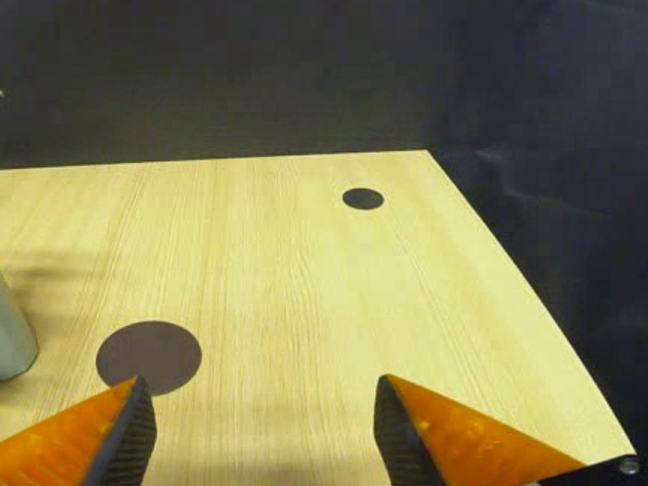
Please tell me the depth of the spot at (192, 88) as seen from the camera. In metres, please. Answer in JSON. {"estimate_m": 0.586}
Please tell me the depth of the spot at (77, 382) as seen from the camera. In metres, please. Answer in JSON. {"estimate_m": 0.342}
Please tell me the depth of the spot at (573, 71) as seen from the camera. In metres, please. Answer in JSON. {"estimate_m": 0.598}
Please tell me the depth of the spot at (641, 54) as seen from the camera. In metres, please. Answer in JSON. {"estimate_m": 0.497}
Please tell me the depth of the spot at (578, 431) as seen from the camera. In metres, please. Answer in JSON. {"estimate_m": 0.316}
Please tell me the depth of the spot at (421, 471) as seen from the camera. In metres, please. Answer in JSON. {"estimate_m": 0.103}
